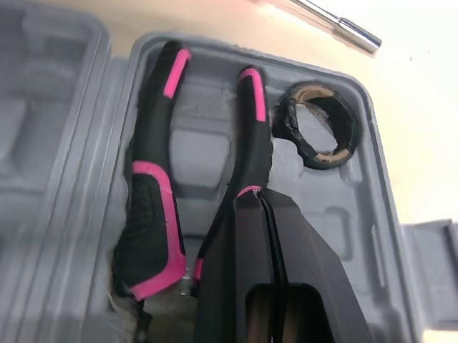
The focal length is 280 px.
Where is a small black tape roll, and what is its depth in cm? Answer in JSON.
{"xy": [346, 125], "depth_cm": 14.1}
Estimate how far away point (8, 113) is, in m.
0.106
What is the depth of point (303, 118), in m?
0.138
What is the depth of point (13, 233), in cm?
9.5
